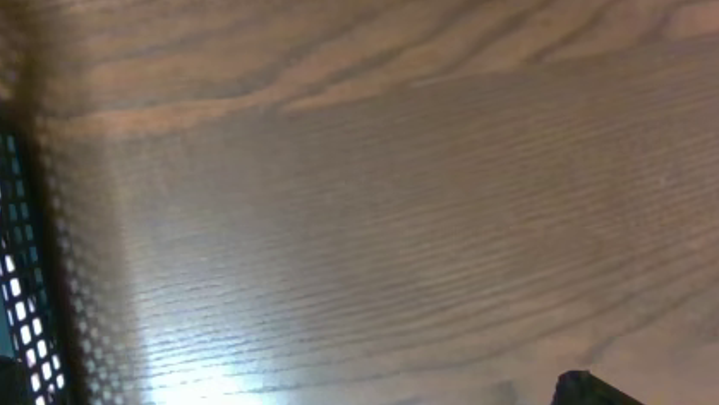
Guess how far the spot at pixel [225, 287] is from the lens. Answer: 0.318 m
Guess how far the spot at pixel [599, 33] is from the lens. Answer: 0.335 m
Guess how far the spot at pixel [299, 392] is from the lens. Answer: 0.327 m
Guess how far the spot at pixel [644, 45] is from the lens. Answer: 0.339 m
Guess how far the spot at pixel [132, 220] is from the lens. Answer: 0.309 m
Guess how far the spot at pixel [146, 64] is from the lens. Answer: 0.305 m
